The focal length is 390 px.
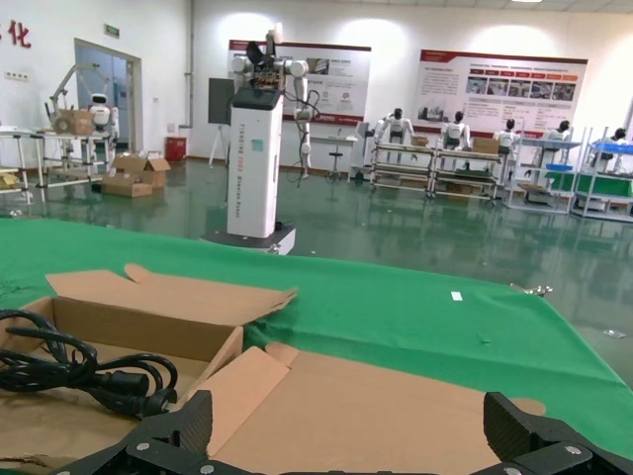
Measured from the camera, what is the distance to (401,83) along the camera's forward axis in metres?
6.122

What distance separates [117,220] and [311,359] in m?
3.745

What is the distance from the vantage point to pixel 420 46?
594.9cm

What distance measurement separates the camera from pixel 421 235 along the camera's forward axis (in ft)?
13.146

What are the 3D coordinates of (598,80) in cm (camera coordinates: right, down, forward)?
(409.1, -232.4, 559.1)

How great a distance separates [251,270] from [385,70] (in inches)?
241.23

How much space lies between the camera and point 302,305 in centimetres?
61.6

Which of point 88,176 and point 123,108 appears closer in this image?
point 88,176

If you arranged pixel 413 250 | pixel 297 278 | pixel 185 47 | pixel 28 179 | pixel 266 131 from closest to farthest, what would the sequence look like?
pixel 297 278 < pixel 266 131 < pixel 413 250 < pixel 28 179 < pixel 185 47

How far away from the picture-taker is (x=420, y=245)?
11.975ft

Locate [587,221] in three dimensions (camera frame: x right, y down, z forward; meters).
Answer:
(3.589, -0.249, 5.110)

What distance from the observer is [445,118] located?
19.968 ft

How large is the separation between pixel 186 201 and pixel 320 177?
2.561m

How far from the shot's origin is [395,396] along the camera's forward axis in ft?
1.357

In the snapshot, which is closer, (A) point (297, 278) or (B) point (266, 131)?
(A) point (297, 278)

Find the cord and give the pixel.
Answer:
(87, 371)

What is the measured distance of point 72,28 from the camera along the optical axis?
16.287ft

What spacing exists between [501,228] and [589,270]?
4.076 feet
